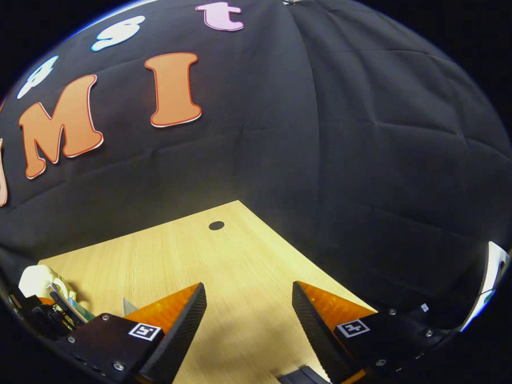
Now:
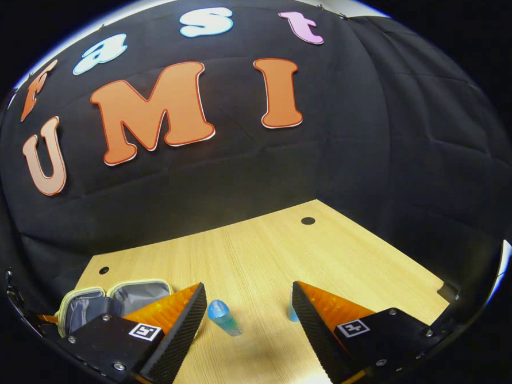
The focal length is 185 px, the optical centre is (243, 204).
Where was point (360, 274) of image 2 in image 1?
[247, 298]
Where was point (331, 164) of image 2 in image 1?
[247, 160]
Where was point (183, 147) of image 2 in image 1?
[79, 157]
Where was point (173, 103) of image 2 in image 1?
[69, 117]
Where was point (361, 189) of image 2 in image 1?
[287, 187]
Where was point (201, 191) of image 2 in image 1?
[103, 198]
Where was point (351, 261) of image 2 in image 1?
[242, 280]
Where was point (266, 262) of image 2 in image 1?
[152, 273]
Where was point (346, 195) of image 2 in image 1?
[270, 195]
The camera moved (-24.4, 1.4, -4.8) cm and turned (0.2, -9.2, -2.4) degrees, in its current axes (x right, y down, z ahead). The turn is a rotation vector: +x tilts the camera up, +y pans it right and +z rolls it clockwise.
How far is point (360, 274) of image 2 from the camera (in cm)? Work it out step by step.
Same point in image 1: (247, 298)
Lens distortion: too large to triangulate
Estimated depth ≈ 37.0 cm
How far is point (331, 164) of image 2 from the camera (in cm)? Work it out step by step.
Same point in image 1: (247, 160)
Lens distortion: too large to triangulate
Estimated depth ≈ 69.6 cm
